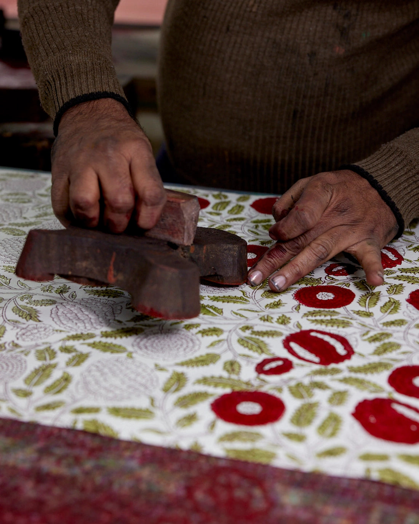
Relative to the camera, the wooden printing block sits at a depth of thirty-two inches.
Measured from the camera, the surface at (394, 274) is thirty-nine inches away.
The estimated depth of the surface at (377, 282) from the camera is thirty-six inches.
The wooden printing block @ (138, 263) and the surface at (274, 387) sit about seven inches from each other.
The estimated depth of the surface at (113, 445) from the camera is twenty-eight inches.
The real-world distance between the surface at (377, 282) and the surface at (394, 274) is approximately three inches.
